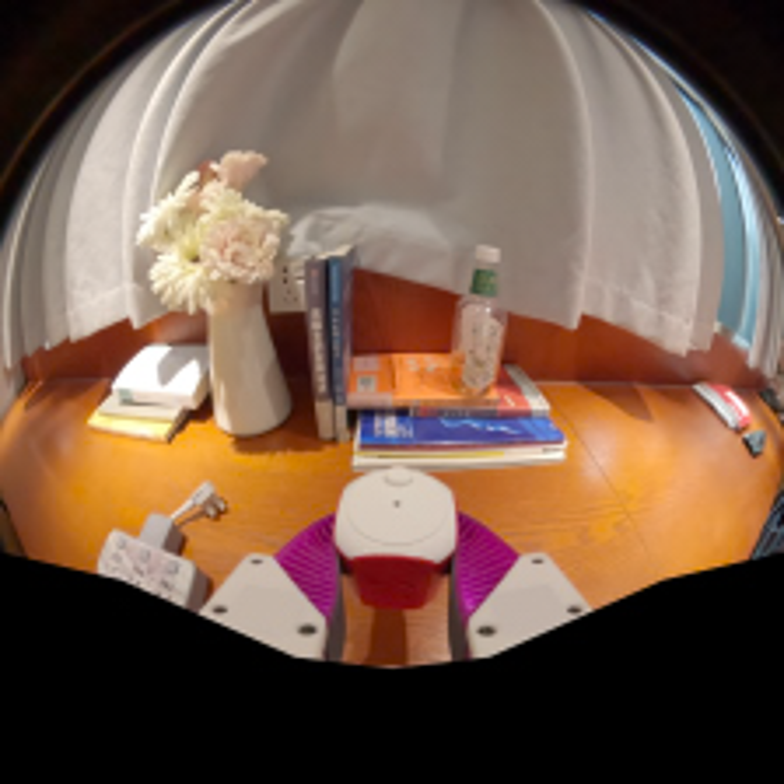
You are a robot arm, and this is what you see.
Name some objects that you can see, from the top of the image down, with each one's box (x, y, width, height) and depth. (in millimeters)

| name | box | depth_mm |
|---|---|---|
| white flower | [136, 172, 64, 80] | 231 |
| white flower | [200, 178, 45, 42] | 261 |
| clear glass bottle | [452, 245, 56, 151] | 378 |
| blue book | [329, 245, 25, 196] | 291 |
| upright dark book | [304, 256, 32, 185] | 294 |
| white flower | [150, 256, 64, 59] | 237 |
| white wall outlet | [270, 259, 34, 53] | 419 |
| white flower vase | [206, 284, 84, 154] | 387 |
| orange book | [346, 354, 154, 56] | 451 |
| blue book | [357, 410, 210, 42] | 396 |

